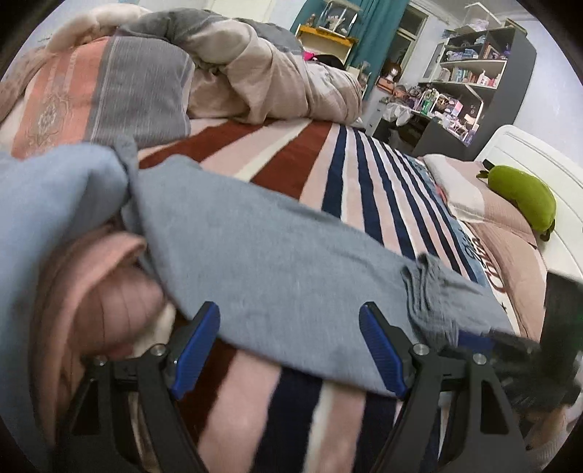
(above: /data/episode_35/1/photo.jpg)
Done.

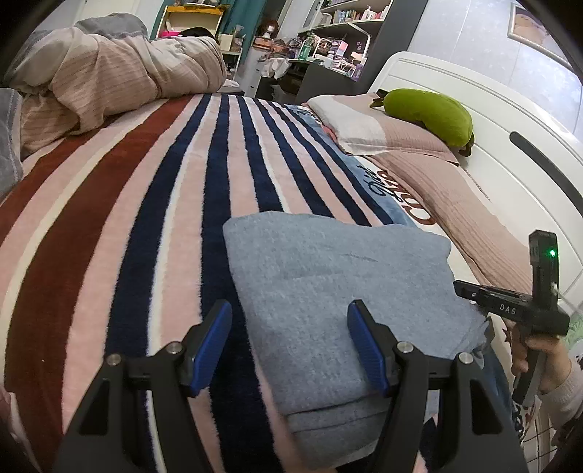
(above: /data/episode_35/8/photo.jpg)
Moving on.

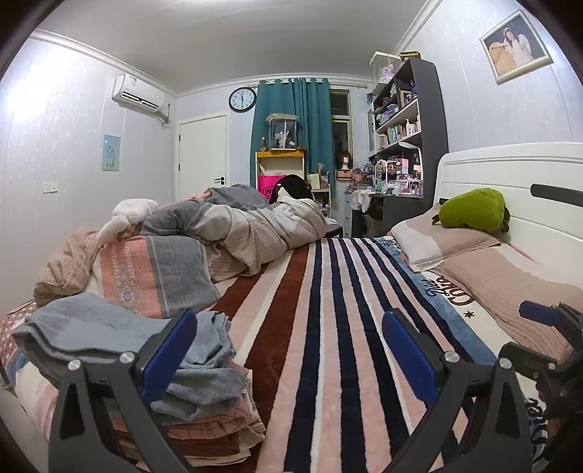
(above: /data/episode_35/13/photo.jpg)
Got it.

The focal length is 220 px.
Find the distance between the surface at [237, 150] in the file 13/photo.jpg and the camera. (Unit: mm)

It's 2995 mm away.

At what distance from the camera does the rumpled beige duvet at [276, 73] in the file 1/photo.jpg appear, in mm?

426 mm or so.

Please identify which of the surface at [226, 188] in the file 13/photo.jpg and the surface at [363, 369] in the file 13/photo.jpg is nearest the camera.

the surface at [363, 369] in the file 13/photo.jpg

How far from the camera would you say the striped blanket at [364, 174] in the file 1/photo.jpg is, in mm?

I'd say 502 mm.

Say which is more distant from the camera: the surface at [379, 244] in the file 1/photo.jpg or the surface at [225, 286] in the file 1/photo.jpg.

I think the surface at [379, 244] in the file 1/photo.jpg.

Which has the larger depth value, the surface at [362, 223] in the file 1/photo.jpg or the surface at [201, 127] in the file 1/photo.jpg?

My answer is the surface at [201, 127] in the file 1/photo.jpg.

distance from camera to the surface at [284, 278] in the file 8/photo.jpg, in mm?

I'd say 141 mm.

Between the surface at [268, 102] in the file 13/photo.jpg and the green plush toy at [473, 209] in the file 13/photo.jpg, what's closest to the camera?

Looks like the green plush toy at [473, 209] in the file 13/photo.jpg.

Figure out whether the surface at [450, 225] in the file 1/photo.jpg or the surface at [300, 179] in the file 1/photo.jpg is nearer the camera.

Looks like the surface at [300, 179] in the file 1/photo.jpg.

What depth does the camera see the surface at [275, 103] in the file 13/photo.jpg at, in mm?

About 2690 mm.

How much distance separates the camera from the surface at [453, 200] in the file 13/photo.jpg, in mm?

853 mm, roughly.

